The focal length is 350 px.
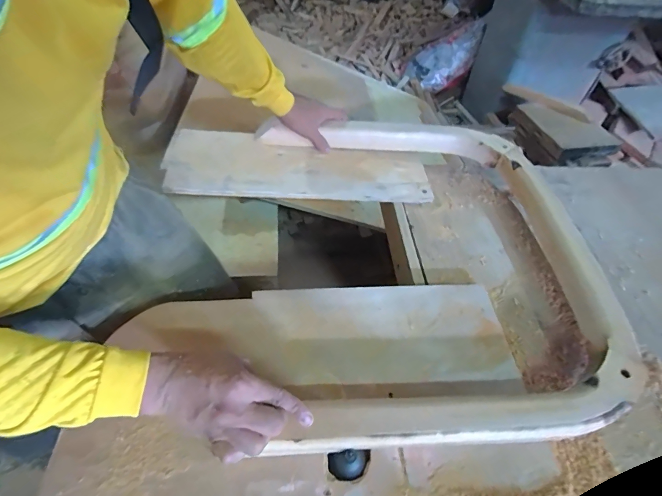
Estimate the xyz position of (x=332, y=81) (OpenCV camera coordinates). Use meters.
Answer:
(0.005, -0.700, 1.469)

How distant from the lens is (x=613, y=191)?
2.355 feet

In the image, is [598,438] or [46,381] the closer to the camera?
[46,381]

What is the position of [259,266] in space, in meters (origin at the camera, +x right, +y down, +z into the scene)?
(-0.180, 0.046, 0.881)

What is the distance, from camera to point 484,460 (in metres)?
0.386

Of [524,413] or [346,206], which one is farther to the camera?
[346,206]

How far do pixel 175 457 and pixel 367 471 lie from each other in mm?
205

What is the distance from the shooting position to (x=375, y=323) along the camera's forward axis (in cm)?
48.5

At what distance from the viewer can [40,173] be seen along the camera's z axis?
232 millimetres

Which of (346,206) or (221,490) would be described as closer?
(221,490)

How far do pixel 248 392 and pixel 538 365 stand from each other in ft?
1.269

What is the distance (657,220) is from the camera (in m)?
0.700

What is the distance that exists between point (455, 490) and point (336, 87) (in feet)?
4.761

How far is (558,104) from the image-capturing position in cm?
151.9

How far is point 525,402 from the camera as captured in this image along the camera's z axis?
397 mm

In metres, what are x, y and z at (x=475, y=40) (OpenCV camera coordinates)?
(0.794, -1.142, 1.919)

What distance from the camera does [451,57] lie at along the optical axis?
75.95 inches

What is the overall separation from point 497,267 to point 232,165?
495 millimetres

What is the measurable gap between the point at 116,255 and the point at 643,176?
1.027 meters

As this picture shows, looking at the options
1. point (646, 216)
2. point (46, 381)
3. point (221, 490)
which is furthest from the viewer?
point (646, 216)

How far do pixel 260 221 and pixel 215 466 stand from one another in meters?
0.670

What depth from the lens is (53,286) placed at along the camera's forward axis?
1.288 ft

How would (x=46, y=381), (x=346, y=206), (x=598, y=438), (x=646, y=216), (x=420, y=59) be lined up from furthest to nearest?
(x=420, y=59), (x=346, y=206), (x=646, y=216), (x=598, y=438), (x=46, y=381)
